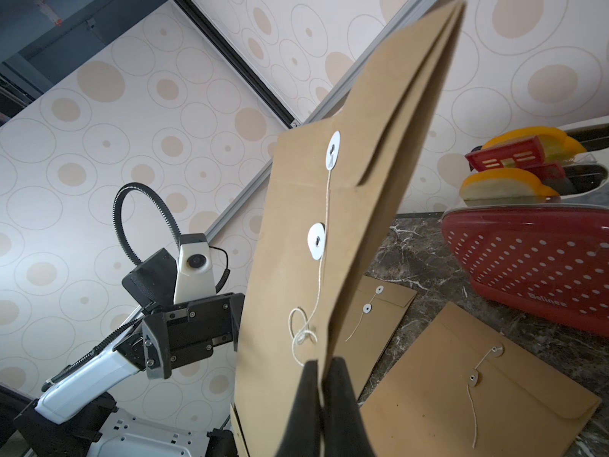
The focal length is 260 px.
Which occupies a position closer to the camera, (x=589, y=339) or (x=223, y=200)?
(x=589, y=339)

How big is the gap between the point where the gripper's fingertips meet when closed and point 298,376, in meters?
0.039

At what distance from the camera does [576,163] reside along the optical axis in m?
0.251

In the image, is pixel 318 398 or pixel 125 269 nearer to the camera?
pixel 318 398

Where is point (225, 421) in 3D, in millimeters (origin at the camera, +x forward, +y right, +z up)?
(861, -253, -588)

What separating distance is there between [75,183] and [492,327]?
101.1 cm

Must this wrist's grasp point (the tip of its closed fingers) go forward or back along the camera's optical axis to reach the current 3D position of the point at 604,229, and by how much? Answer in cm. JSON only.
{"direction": "forward", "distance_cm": 11.6}

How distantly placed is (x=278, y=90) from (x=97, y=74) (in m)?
0.491

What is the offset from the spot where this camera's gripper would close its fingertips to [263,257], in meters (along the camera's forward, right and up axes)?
(0.146, -0.045, 0.025)

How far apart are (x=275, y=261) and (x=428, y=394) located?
0.387m

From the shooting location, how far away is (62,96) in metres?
0.715

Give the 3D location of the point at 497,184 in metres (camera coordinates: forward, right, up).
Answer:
(0.288, 0.232, 0.049)

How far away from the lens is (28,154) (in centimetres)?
69.6

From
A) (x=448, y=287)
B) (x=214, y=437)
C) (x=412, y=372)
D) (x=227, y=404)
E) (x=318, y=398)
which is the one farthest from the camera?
(x=227, y=404)

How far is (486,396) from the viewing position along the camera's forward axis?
0.349m

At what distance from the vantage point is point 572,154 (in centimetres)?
26.5

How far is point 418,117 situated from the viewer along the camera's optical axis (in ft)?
0.237

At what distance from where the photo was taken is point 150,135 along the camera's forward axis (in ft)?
2.576

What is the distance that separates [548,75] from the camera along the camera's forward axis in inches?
13.57

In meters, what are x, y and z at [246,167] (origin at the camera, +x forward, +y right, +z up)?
(0.885, -0.191, 0.193)

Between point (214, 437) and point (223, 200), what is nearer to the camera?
point (214, 437)

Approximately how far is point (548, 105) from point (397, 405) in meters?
0.525

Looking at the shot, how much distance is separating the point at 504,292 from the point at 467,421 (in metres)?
0.187

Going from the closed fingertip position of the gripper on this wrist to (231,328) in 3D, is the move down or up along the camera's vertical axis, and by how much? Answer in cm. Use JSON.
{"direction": "down", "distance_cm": 7.9}

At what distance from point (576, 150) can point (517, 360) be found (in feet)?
0.890

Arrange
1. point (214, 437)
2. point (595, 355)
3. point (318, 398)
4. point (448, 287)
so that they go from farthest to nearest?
point (214, 437)
point (448, 287)
point (595, 355)
point (318, 398)

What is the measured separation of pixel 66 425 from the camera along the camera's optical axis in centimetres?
45.6
